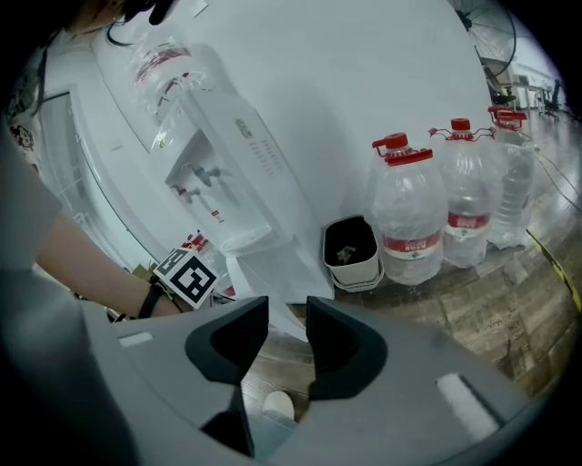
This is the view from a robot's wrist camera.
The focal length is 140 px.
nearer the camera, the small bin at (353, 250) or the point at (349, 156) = the point at (349, 156)
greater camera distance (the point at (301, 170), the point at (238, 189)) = the point at (301, 170)
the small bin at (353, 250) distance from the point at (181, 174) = 64.5 cm
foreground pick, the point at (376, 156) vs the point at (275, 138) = the point at (376, 156)
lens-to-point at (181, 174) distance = 31.8 cm
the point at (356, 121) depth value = 36.6 cm
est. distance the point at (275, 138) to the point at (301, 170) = 15.7 cm
